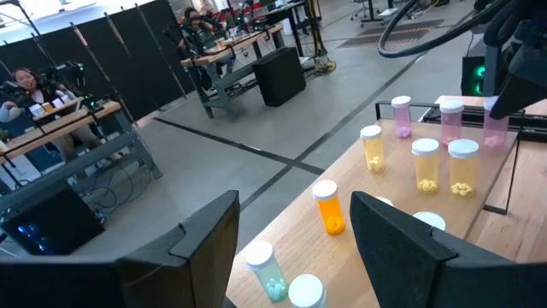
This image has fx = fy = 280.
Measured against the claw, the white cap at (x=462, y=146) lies right.
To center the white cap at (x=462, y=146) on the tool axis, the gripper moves 18 cm right and 3 cm down.
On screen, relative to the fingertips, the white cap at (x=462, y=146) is higher.
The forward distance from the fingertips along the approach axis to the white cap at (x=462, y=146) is 17 cm.
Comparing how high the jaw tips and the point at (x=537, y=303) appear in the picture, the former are higher.
